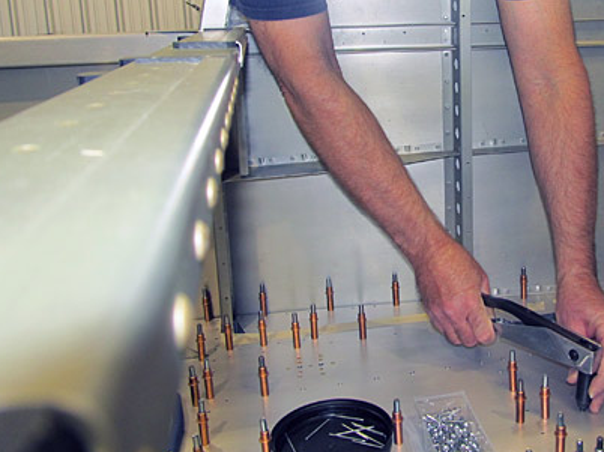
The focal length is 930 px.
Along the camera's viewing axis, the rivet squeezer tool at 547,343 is 98.0 cm out.
